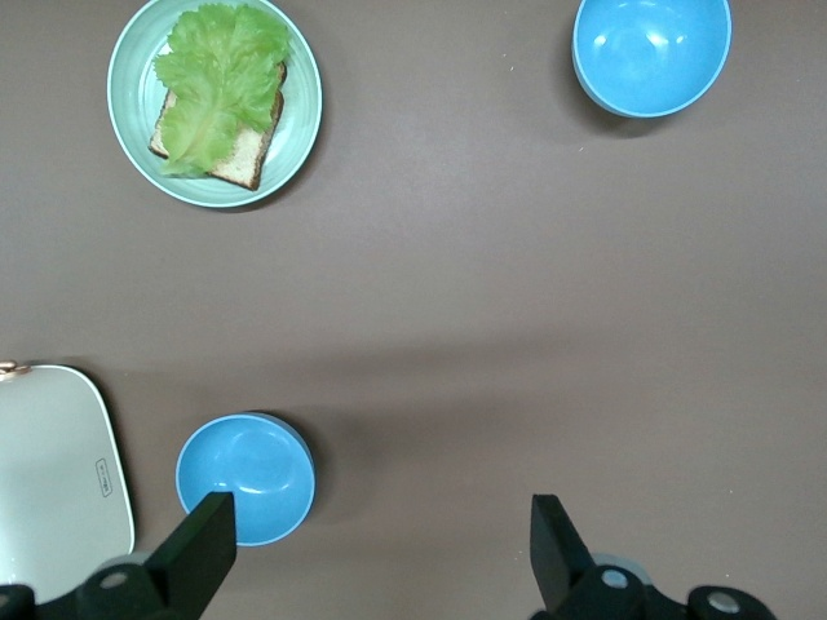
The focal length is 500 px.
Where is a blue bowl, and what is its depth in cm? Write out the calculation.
Location: (251, 455)
Edge pixels: (190, 437), (307, 512)
Apparent size = sqrt((307 - 190)**2 + (512 - 437)**2) = 139 px
Physical size ~ 13.6 cm
Distance = focal length * physical size / apparent size = 500 * 13.6 / 139 = 48.9 cm
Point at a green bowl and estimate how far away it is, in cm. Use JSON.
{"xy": [136, 93], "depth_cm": 47.8}
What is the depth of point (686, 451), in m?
0.532
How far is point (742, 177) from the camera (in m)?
0.491
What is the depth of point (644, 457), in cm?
53.3
